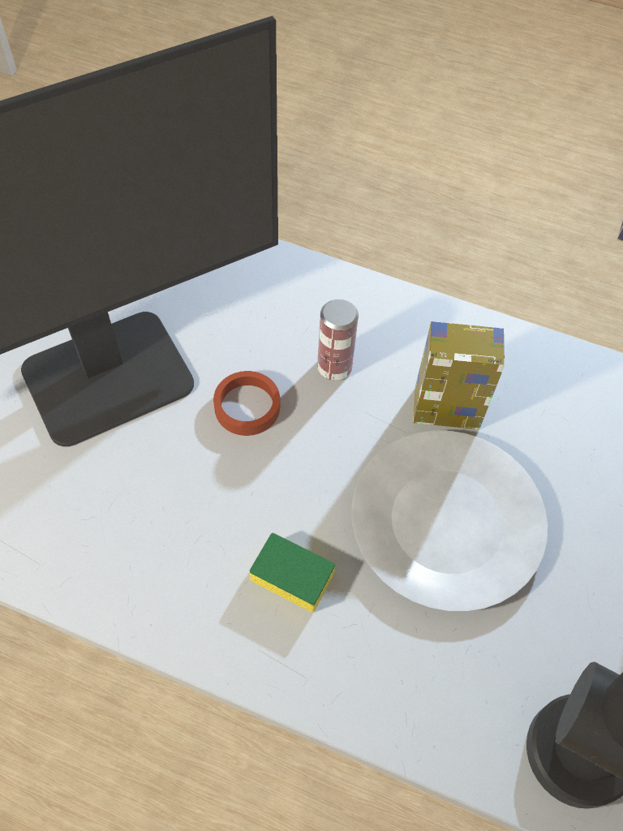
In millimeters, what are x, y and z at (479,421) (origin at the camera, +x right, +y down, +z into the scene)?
(239, 9, 1211)

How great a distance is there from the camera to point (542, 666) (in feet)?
3.470

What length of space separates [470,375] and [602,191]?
1.885m

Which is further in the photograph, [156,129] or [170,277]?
[170,277]

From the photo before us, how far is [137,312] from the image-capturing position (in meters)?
1.323

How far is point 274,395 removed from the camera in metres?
1.223

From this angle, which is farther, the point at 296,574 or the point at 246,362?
the point at 246,362

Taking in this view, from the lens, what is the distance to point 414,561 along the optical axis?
44.06 inches

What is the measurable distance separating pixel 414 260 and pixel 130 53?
1337mm

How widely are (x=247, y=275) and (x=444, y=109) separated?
1831mm

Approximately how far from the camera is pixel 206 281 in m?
1.359

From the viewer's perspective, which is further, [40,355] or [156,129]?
[40,355]

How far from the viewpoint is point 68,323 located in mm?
1117

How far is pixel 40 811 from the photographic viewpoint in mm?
1758

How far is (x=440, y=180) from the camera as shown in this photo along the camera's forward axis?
8.959 feet

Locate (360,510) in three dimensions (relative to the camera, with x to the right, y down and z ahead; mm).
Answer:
(66, 127, 1141)

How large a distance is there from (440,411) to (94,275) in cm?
50.5
